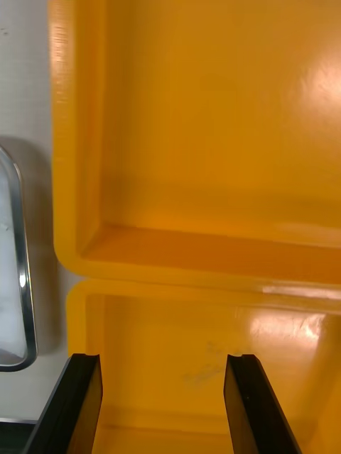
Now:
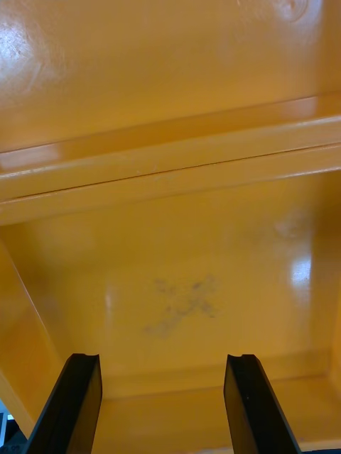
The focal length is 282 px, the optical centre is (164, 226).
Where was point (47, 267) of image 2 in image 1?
[130, 314]
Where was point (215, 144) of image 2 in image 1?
[314, 288]
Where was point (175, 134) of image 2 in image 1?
[283, 266]
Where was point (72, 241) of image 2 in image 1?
[159, 300]
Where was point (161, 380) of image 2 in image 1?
[176, 419]
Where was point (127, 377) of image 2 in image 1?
[150, 411]
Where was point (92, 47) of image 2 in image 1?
[236, 185]
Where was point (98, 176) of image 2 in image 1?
[234, 287]
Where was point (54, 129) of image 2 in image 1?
[184, 225]
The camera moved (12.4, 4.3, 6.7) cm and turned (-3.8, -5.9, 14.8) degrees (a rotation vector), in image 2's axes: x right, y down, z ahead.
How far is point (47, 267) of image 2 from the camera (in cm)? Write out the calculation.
In image 1: (130, 314)
Lens distortion: small
Corrected for the turn = (130, 314) rotated by (3.8, 5.9, -14.8) degrees = (180, 296)
Shift in x = 180 - 47 = 133 px
Pixels from centre = 180 - 164 = 16 px
Depth = (focal length · move right - pixels from centre · move ahead) / shift = (282 · 12.4 - 16 · 6.7) / 133 = (3496.8 - 107.2) / 133 = 3389.6 / 133 = 25.5 cm
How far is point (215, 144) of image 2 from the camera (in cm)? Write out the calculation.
In image 1: (314, 288)
Lens distortion: small
Corrected for the turn = (314, 288) rotated by (3.8, 5.9, -14.8) degrees = (361, 226)
Shift in x = 361 - 215 = 146 px
Pixels from centre = 361 - 164 = 197 px
Depth = (focal length · move right - pixels from centre · move ahead) / shift = (282 · 12.4 - 197 · 6.7) / 146 = (3496.8 - 1319.9) / 146 = 2176.9 / 146 = 14.9 cm
